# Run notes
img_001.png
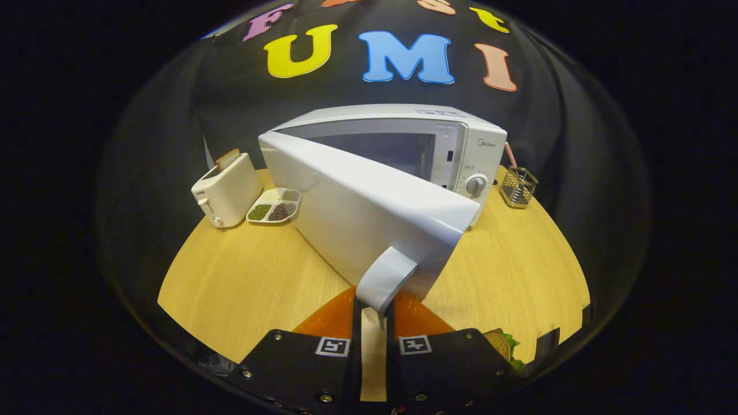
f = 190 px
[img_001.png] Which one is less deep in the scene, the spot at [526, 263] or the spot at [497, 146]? The spot at [497, 146].
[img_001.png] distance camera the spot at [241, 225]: 45.3 centimetres.
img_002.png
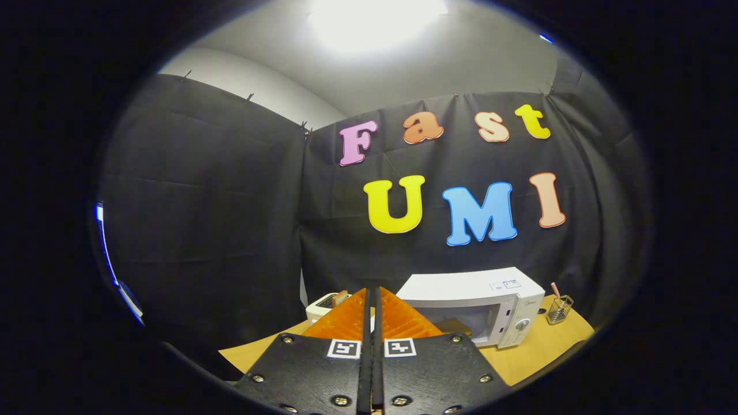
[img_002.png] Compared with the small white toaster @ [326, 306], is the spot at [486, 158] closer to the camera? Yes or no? No.
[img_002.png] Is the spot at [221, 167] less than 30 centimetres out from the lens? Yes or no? No.
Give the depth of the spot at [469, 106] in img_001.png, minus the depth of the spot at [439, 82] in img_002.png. -116.1 centimetres.
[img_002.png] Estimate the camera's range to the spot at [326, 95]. 204.9 centimetres.
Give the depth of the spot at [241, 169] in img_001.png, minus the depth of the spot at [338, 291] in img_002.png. -54.6 centimetres.
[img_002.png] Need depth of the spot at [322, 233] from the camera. 111.2 centimetres.
